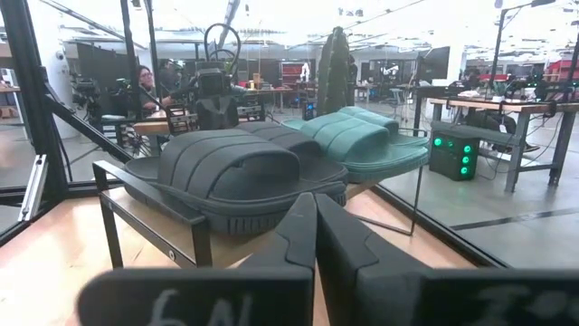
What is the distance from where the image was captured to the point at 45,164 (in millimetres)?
648

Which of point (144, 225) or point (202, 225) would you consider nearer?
point (202, 225)

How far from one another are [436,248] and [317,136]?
28.4 centimetres

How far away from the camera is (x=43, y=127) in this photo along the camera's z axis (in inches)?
24.96

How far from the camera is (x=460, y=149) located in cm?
308.1

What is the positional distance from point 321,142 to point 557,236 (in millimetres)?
2484

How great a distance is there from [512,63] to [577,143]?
1433mm

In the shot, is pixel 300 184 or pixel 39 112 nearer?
pixel 300 184

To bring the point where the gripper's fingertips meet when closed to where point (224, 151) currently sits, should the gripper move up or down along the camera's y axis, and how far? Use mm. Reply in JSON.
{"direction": "up", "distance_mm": 25}

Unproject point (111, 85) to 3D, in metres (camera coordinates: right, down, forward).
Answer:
(-1.339, -0.573, 2.200)

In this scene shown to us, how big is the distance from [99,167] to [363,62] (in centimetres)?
419.5

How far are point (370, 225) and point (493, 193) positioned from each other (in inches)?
110.27

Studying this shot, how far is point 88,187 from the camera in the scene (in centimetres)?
70.2

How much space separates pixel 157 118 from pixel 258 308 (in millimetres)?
2244

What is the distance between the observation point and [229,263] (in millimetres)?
206

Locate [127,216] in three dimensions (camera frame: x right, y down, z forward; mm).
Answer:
(-146, 50, 264)

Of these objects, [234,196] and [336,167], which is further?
[336,167]

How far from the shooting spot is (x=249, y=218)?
17.8 cm

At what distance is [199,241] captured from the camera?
0.604ft

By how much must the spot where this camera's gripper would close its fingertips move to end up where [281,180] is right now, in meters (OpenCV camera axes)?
(-0.016, -0.003, 0.122)

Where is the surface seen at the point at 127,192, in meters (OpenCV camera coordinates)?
(-0.162, 0.031, 0.291)

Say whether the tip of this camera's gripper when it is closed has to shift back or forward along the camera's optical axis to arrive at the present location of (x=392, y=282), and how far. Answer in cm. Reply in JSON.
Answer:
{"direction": "back", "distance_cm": 6.2}

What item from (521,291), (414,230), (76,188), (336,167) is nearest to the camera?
(521,291)

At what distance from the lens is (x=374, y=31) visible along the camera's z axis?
150.54 inches

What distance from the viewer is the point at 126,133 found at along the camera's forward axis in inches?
77.41

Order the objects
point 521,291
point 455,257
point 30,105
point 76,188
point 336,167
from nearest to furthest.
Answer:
1. point 521,291
2. point 336,167
3. point 455,257
4. point 30,105
5. point 76,188

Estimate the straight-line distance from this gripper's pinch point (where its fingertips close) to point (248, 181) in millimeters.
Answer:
103
